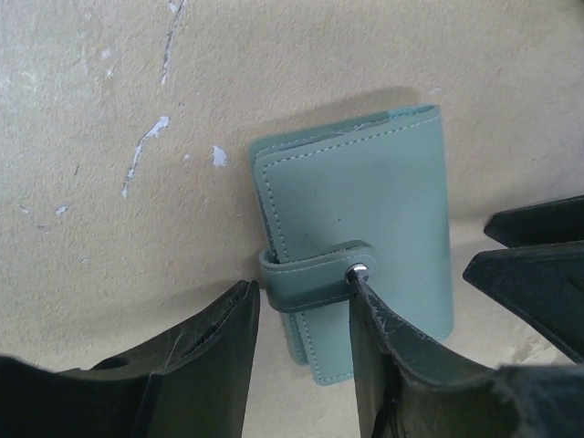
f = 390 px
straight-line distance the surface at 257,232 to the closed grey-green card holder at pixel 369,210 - 4.4 cm
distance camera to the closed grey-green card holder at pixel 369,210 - 14.7 cm
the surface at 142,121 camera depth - 13.1 cm
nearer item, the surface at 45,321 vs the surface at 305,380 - the surface at 45,321
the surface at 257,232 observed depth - 15.5 cm
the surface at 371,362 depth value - 8.3 cm
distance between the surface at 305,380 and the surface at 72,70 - 15.4 cm
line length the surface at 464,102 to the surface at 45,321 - 18.3 cm
